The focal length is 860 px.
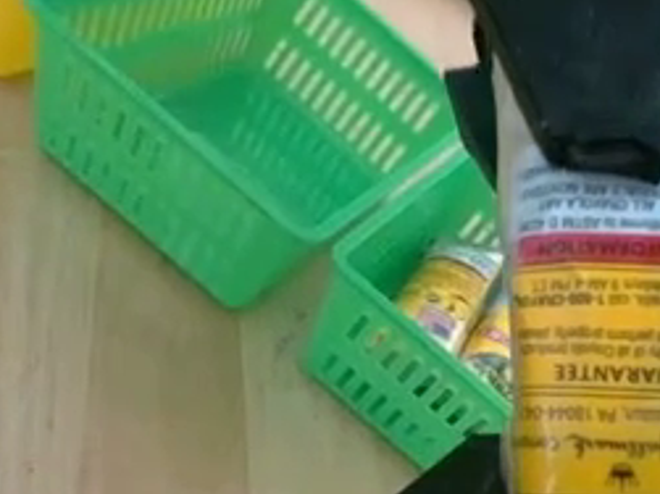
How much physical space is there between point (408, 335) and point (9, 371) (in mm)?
111

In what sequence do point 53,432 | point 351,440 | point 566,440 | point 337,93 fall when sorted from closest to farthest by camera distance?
point 566,440 < point 53,432 < point 351,440 < point 337,93

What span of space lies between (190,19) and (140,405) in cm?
16.3

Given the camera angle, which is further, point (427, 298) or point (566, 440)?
point (427, 298)

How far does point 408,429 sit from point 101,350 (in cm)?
9.8

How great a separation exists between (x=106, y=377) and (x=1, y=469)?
42 millimetres

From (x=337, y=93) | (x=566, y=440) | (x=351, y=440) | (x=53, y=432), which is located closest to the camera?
(x=566, y=440)

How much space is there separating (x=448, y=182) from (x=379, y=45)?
8.5 centimetres

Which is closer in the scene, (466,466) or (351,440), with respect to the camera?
(466,466)

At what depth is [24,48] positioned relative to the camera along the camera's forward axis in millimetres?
327

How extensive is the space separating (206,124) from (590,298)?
0.998ft

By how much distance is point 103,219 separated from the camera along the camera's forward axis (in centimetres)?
31.4

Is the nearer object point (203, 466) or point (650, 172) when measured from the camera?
point (650, 172)

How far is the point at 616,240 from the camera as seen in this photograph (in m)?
0.088

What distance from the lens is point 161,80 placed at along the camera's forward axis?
0.368 metres

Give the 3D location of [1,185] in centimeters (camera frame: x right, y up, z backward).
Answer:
(-10.1, 1.8, -30.4)

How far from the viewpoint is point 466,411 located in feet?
0.868

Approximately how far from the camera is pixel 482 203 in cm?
38.4

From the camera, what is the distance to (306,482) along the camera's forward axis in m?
0.275

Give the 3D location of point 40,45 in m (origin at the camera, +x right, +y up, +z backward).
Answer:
(-0.084, 0.060, -0.292)

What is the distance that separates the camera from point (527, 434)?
0.088m

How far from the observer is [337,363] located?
29.1cm

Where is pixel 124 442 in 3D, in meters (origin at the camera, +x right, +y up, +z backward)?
(-0.056, -0.056, -0.258)
